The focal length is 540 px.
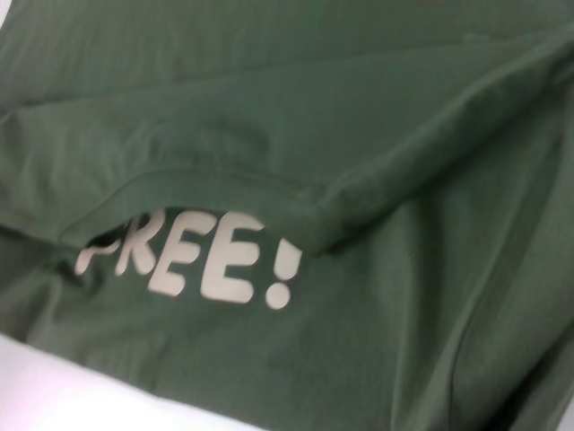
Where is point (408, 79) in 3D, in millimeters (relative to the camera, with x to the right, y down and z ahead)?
(61, -72, 285)

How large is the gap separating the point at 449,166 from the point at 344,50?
0.098 m

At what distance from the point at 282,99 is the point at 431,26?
0.092 meters

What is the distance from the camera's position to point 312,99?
31.3 centimetres

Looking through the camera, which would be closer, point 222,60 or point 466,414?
point 466,414

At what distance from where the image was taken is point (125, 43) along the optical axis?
1.367 feet

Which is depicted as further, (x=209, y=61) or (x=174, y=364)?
(x=209, y=61)

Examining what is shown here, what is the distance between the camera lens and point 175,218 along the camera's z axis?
0.345 metres

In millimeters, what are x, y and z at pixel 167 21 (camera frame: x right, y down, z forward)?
(-91, -143, 398)

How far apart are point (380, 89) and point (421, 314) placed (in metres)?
0.122

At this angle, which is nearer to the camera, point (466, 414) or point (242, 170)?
point (466, 414)

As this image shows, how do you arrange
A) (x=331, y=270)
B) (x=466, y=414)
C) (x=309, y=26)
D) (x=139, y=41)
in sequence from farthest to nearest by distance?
(x=139, y=41) > (x=309, y=26) > (x=331, y=270) > (x=466, y=414)

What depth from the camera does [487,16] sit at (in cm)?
27.2

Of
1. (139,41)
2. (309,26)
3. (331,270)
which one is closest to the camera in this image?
(331,270)

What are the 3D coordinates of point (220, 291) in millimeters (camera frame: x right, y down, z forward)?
(-41, 42, 312)

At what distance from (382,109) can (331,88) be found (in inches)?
1.43

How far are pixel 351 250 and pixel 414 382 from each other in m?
0.071

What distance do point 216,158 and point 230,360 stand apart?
120 mm

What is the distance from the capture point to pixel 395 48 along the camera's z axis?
0.295 m

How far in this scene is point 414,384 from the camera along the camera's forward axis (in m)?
0.242

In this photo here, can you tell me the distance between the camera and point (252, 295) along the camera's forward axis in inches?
11.84

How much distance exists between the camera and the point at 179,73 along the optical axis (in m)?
0.377

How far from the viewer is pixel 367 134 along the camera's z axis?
0.289m
